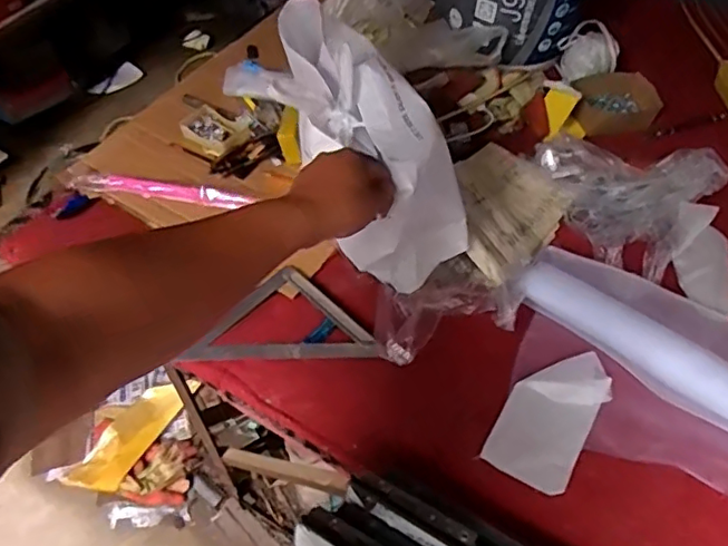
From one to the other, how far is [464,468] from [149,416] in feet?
3.69

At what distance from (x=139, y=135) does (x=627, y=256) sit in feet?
2.61

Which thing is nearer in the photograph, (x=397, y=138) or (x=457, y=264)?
(x=397, y=138)

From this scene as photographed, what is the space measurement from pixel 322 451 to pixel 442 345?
202mm

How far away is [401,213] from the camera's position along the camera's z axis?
69.2 cm

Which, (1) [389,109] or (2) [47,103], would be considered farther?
(2) [47,103]

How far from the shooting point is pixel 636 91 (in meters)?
1.13

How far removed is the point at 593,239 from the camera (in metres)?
0.96

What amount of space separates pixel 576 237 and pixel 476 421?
0.36 metres

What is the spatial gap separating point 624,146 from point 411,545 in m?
0.81

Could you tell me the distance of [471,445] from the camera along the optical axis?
2.506ft

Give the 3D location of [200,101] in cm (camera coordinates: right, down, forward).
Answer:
(-28.0, -29.3, 110.3)

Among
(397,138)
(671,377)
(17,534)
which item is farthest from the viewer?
(17,534)

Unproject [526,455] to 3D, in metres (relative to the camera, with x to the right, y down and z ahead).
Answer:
(0.199, 0.222, 0.763)

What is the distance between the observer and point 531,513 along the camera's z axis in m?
0.73

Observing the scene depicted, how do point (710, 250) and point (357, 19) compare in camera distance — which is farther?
point (357, 19)

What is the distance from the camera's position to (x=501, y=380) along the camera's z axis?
81.7 cm

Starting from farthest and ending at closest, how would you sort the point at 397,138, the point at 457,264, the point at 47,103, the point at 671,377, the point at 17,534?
the point at 47,103 > the point at 17,534 > the point at 457,264 > the point at 671,377 > the point at 397,138

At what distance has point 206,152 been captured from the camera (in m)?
1.04

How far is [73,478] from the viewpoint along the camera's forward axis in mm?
1564

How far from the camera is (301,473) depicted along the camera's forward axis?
1106 mm

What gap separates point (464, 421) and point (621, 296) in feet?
0.97

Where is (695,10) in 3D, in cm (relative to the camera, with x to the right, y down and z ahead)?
(67.9, -53.8, 129.0)
